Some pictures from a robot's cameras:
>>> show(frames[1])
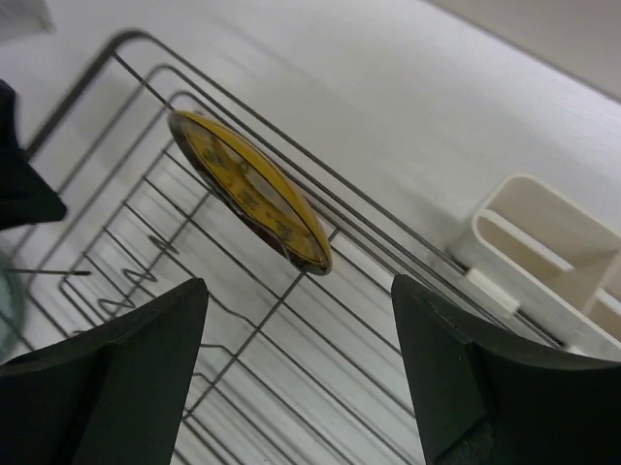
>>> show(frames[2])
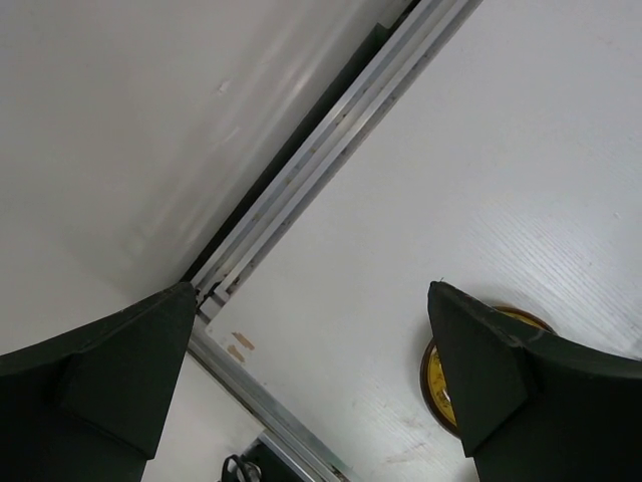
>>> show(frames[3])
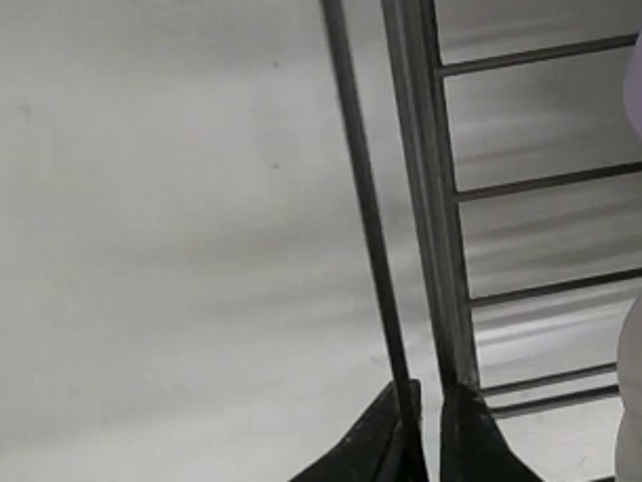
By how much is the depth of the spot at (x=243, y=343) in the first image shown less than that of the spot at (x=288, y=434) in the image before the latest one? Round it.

13 cm

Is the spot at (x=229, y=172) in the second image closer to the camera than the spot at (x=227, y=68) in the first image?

no

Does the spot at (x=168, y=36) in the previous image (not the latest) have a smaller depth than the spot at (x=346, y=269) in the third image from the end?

no

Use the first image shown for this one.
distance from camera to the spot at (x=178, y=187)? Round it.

about 36 cm

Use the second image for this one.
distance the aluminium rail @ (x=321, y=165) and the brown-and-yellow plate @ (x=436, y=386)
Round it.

about 27 cm

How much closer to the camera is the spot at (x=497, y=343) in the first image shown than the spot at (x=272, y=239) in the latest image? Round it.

14 cm

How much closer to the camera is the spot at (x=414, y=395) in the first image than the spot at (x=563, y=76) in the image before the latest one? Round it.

28 cm

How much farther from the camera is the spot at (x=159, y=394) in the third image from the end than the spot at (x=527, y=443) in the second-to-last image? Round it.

3 cm

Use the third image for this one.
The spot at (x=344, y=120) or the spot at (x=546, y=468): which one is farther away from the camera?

the spot at (x=546, y=468)

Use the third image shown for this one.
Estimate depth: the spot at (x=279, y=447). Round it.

about 26 cm

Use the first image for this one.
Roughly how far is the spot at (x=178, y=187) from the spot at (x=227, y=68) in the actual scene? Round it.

about 12 cm

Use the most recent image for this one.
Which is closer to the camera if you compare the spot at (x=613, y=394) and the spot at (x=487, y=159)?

the spot at (x=487, y=159)

